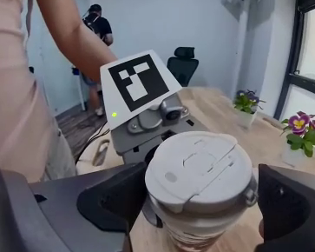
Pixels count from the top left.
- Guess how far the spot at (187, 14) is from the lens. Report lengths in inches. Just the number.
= 71.3
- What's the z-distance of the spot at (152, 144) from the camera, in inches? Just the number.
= 6.1
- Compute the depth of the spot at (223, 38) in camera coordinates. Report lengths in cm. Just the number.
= 179.7
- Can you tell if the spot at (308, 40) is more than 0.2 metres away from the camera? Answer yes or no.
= yes
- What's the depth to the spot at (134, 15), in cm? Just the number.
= 215.9
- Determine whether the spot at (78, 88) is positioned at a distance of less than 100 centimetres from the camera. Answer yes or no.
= no
